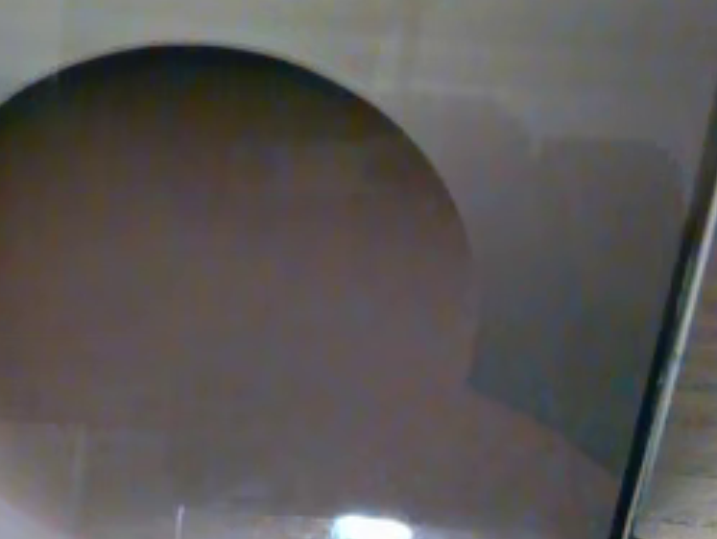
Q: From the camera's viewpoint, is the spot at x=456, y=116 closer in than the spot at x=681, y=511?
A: yes
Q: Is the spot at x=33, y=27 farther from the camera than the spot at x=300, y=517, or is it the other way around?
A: The spot at x=300, y=517 is further.
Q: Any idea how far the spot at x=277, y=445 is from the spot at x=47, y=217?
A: Roughly 3.0 cm in a straight line.
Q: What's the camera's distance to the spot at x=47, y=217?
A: The spot at x=47, y=217 sits about 7.3 cm away.
